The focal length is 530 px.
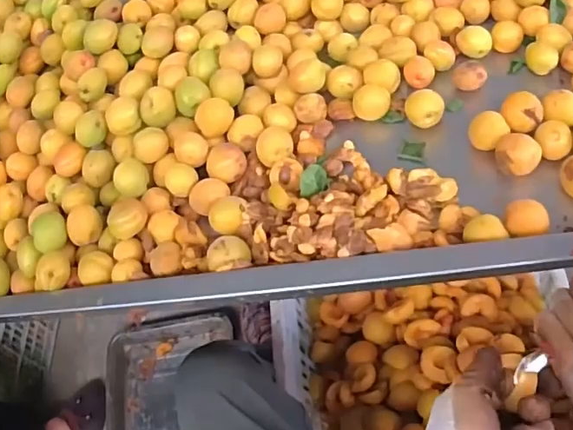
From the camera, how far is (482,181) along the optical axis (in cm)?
56.9

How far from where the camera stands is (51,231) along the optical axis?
57.1 cm

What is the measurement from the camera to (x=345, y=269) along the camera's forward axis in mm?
447

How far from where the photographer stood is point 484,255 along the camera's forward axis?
0.408 meters

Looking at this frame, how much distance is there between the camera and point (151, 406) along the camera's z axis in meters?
0.963

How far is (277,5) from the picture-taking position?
0.686m

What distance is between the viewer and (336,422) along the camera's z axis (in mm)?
645

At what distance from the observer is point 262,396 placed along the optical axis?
0.484m

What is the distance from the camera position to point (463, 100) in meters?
0.606
